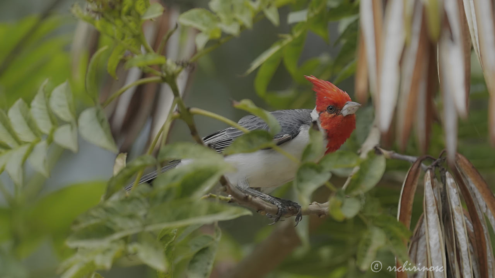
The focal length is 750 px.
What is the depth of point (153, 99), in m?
0.607
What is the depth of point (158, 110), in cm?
60.1
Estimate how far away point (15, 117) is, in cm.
41.2
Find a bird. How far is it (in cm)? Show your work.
Location: (288, 138)
Edge pixels: (125, 188), (359, 105)
Span in pixels = √((359 − 125)² + (188 − 105)²) = 248 px
Actual span ≈ 17.5 cm
Depth = focal length × actual span ÷ span in pixels = 750 × 17.5 ÷ 248 = 52.9 cm
